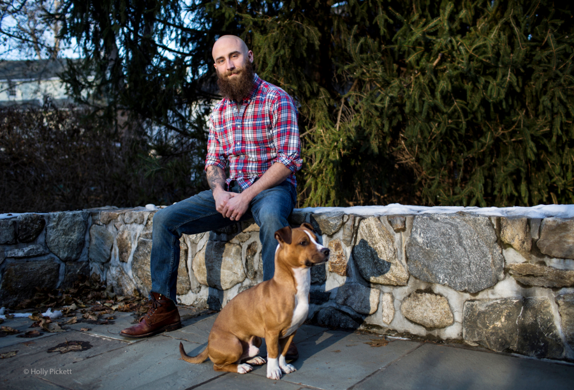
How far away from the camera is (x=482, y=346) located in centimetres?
251

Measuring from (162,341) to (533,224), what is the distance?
99.1 inches

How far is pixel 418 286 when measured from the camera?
9.01 feet

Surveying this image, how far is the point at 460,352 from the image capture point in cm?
243

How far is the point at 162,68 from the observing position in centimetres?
578

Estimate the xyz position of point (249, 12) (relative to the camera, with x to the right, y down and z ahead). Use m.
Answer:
(-0.48, -2.29, 5.09)

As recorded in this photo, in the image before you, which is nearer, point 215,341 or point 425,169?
point 215,341

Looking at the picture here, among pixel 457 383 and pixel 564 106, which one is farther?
pixel 564 106

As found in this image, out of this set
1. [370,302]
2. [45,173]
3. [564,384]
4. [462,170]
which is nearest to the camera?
[564,384]

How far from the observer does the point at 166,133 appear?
6383 millimetres

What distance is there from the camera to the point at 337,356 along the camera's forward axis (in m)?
2.48

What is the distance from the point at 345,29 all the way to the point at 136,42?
285 centimetres

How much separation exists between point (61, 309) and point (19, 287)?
681mm

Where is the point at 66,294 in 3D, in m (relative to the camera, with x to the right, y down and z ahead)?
(-2.29, 1.03, 4.20)

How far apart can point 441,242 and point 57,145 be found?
266 inches

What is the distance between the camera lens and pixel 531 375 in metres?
2.09

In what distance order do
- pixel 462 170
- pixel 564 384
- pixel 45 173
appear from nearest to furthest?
1. pixel 564 384
2. pixel 462 170
3. pixel 45 173

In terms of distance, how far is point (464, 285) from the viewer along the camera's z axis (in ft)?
8.41

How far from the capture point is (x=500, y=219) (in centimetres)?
247

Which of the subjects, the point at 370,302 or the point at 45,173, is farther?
the point at 45,173

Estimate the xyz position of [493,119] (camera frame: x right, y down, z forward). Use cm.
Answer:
(223, -81, 436)

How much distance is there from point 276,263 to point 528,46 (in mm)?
3336

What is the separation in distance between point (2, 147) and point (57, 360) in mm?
5628
